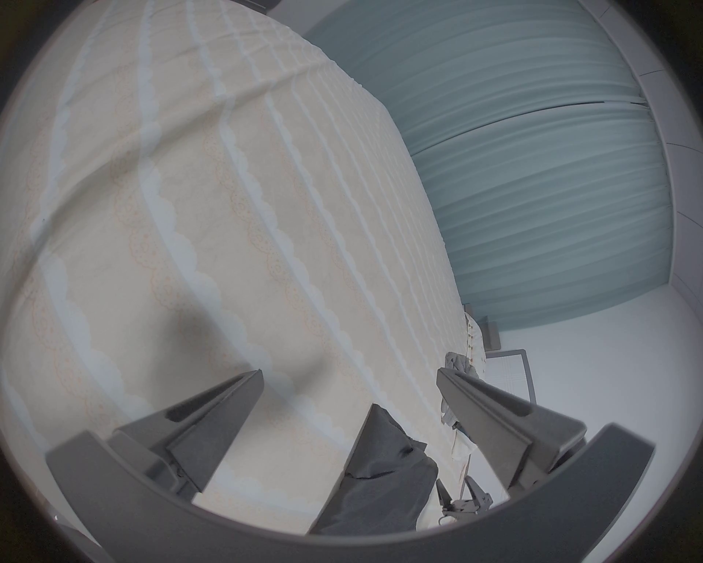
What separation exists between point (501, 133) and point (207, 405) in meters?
1.66

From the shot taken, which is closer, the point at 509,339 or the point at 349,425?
the point at 349,425

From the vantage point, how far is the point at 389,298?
0.30 metres

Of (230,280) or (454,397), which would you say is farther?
(230,280)

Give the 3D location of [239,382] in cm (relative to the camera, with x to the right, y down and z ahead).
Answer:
(-5.3, 4.8, 7.6)

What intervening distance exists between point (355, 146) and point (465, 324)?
1323 mm

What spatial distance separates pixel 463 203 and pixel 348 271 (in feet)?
4.48

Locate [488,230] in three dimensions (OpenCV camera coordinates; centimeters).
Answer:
(101.1, -38.1, 118.5)

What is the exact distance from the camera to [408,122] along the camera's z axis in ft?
3.48

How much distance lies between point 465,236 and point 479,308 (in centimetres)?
72.7

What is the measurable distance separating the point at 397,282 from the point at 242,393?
0.997 ft

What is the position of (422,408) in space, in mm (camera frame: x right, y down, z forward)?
(148, 260, 337)

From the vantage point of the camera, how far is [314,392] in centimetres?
15.2

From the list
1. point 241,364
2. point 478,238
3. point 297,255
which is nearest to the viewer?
point 241,364

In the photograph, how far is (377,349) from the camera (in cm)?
24.4

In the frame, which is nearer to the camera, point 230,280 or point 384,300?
point 230,280

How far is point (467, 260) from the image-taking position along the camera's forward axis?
1.36 m

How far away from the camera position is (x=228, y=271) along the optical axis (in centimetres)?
11.8

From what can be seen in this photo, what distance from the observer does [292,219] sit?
0.568 ft

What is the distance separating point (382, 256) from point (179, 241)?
0.27 m

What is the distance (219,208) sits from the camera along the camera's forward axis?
11.7cm

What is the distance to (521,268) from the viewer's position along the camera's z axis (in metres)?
1.18

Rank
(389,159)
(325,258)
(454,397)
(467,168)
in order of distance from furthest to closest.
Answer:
(467,168)
(389,159)
(325,258)
(454,397)
